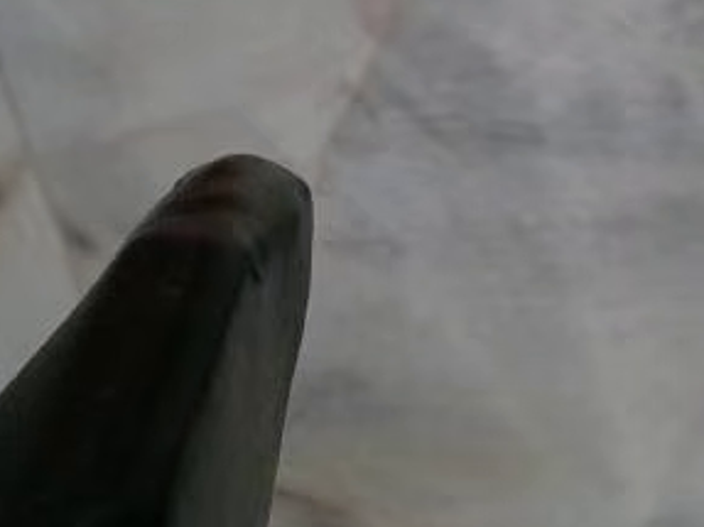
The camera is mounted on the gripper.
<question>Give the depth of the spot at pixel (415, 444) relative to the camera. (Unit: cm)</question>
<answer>71.5 cm</answer>
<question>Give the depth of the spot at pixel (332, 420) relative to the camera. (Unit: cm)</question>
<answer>72.9 cm</answer>
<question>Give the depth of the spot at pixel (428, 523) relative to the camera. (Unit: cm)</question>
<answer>73.4 cm</answer>
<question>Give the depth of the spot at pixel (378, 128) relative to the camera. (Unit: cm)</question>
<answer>64.6 cm</answer>
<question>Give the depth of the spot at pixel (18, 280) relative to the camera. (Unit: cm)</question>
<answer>76.9 cm</answer>
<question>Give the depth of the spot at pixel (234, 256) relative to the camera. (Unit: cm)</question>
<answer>7.8 cm</answer>
